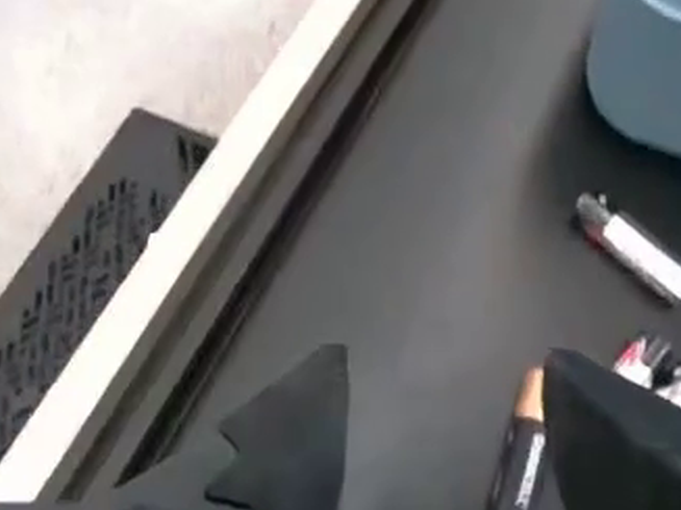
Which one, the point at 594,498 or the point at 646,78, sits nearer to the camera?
the point at 594,498

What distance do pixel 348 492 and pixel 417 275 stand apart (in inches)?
3.13

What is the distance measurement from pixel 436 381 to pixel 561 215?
81mm

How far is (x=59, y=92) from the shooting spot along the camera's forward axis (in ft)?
4.385

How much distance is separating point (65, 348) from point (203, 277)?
0.338 m

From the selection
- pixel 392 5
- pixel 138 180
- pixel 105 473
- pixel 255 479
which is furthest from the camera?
pixel 138 180

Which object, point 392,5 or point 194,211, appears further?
point 392,5

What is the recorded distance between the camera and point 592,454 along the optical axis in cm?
8.3

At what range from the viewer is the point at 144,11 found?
1.405 meters

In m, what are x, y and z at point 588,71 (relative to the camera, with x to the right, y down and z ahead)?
(0.095, -0.070, 0.252)

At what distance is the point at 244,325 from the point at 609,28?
16.0 cm

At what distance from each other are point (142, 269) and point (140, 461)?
0.066m

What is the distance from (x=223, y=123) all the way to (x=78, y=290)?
2.559 ft

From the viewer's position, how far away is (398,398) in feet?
0.752

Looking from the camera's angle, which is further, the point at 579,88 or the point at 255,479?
the point at 579,88

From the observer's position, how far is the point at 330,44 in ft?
0.886

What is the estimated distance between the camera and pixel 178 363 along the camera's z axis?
225mm

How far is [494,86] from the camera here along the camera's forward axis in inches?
10.94

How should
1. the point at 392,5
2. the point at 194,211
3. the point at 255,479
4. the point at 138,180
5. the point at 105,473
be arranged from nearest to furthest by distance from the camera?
the point at 255,479 → the point at 105,473 → the point at 194,211 → the point at 392,5 → the point at 138,180

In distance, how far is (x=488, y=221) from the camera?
0.831ft

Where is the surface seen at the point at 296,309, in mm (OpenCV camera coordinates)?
(-15, 20, 245)

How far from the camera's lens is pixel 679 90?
0.218 metres

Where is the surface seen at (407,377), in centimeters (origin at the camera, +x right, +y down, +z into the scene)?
(2.3, 4.2, 23.2)
